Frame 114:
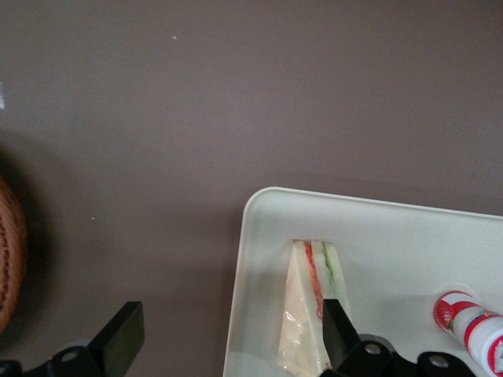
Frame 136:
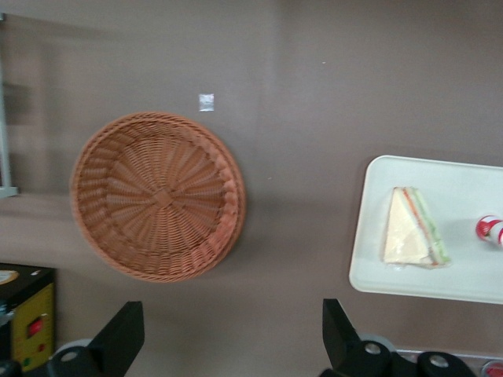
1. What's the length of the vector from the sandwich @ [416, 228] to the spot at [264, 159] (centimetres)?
Close to 29.1 centimetres.
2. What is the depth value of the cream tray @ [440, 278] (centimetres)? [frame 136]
59.3 centimetres or so.
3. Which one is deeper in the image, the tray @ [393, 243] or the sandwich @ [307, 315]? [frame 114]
Probably the tray.
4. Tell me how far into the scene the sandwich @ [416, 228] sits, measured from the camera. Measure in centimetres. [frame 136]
52.5 centimetres or so.
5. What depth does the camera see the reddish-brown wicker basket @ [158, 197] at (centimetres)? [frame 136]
55.3 centimetres or so.
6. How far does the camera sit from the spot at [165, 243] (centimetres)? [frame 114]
34.9 centimetres.
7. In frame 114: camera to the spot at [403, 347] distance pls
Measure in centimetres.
That's 35.2 centimetres.
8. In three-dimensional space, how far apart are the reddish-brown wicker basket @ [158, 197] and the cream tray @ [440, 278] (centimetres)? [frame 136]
Approximately 56.3 centimetres.
